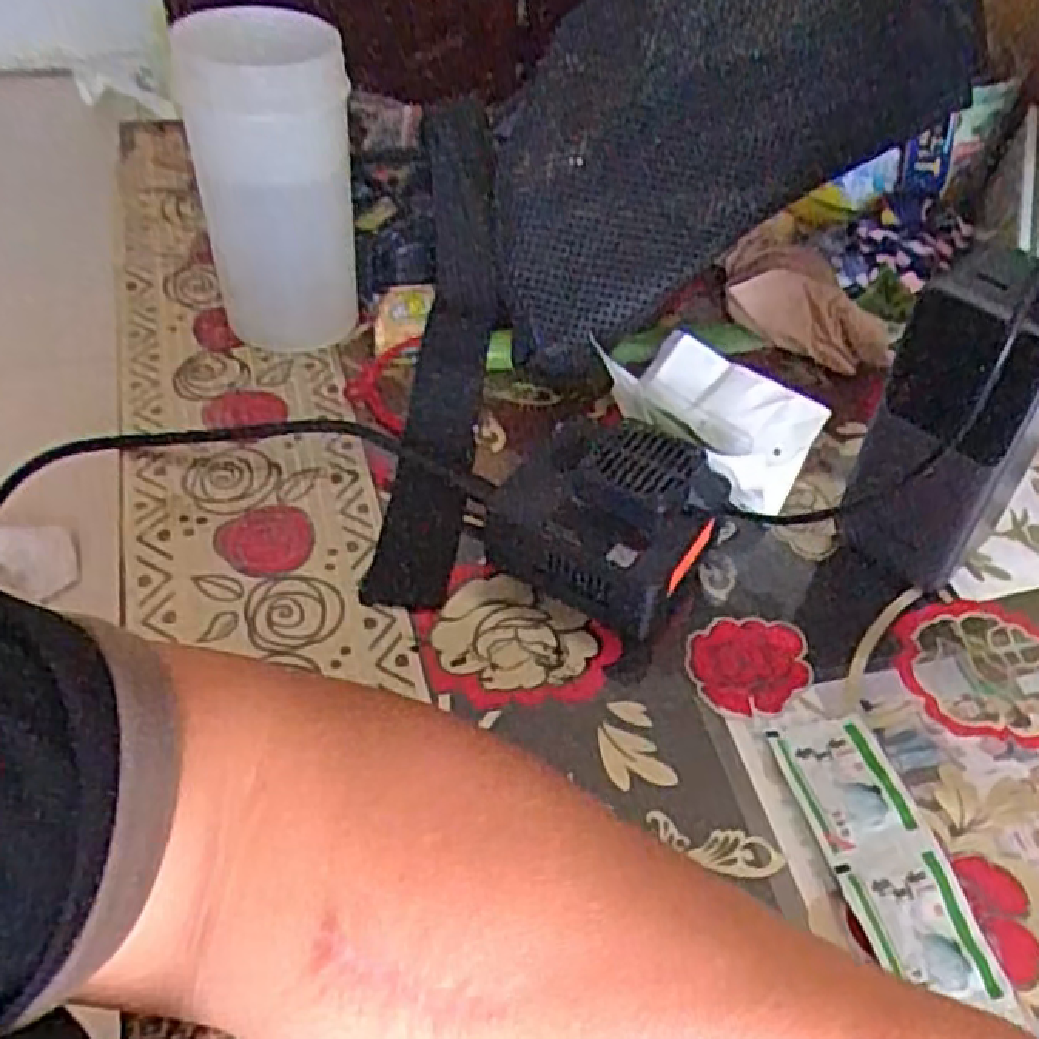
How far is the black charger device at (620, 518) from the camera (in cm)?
39.4
